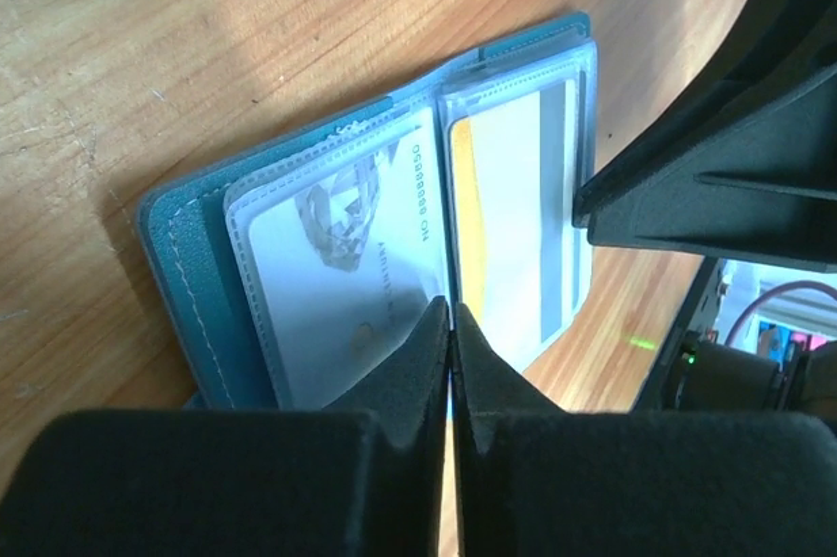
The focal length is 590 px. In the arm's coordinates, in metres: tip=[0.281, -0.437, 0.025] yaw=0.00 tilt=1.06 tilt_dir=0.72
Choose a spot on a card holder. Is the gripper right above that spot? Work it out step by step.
Card holder: at (323, 194)
Where the gripper would land: (405, 297)
Error right in the image ≈ -0.035 m
Error up in the image ≈ 0.034 m
Image right, in the arm's axes = (cos(yaw), sin(yaw)) = (cos(0.00), sin(0.00)) = (1.000, 0.000)
Image up, in the arm's axes = (-sin(yaw), cos(yaw)) = (0.000, 1.000)
Move = error right × image right + error up × image up = -0.035 × (1.000, 0.000) + 0.034 × (0.000, 1.000) = (-0.035, 0.034) m
Target = tip + move = (0.281, -0.437) + (-0.035, 0.034) = (0.246, -0.403) m
Length of the move = √((-0.035)² + 0.034²) = 0.049 m
Lined up (within 0.02 m)? 0.049 ≥ 0.02, so no
